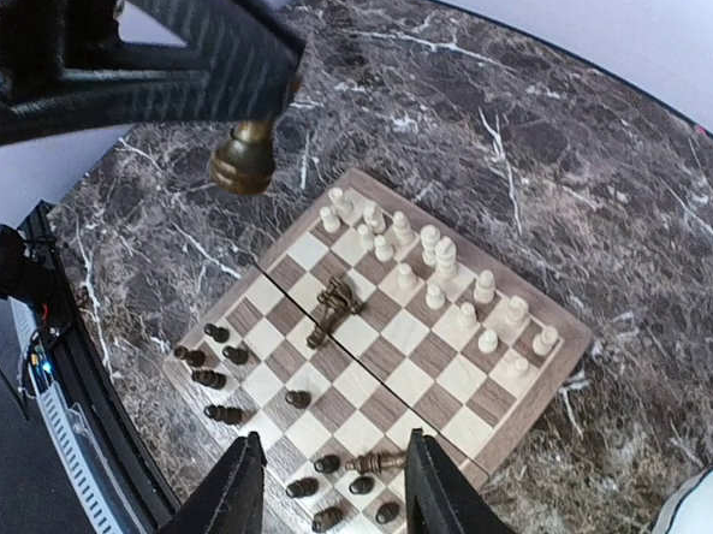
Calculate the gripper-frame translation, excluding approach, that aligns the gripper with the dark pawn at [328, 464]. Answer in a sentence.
It needs 0.004 m to the left and 0.186 m down.
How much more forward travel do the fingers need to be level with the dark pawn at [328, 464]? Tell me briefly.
Close to 0.123 m.
